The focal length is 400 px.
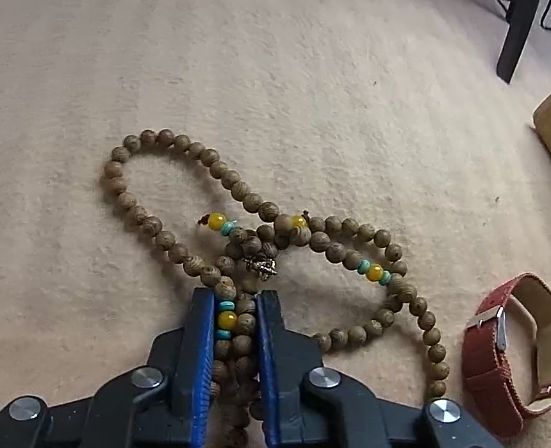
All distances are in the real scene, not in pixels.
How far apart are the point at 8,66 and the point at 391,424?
19.9 centimetres

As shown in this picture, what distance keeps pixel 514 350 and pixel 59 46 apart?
24.8cm

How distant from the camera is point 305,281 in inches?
5.26

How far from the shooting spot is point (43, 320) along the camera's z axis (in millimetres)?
105

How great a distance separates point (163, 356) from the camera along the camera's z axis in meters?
0.089

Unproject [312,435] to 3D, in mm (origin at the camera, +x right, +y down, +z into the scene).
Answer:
(8, 42, 70)

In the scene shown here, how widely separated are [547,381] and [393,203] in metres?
0.106

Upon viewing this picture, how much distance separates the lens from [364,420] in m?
0.069

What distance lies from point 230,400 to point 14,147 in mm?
121

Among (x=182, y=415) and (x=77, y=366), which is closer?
(x=182, y=415)

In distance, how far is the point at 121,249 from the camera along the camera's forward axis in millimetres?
122

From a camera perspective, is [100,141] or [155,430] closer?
[155,430]

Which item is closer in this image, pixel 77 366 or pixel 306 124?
pixel 77 366

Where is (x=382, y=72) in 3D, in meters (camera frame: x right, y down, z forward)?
(0.059, -0.080, 0.196)

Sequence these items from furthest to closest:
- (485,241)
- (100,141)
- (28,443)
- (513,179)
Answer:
(513,179), (485,241), (100,141), (28,443)

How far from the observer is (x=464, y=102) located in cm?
20.5

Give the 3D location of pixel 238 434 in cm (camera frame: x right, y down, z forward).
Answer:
(-1.0, 6.3, 10.5)

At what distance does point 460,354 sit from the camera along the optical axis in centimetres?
13.5

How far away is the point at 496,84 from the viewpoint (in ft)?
0.749

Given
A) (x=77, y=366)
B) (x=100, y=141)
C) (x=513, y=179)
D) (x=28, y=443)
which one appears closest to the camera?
(x=28, y=443)

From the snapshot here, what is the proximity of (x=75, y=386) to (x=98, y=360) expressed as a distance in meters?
0.011

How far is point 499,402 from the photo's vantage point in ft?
0.382

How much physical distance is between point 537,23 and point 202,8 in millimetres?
380
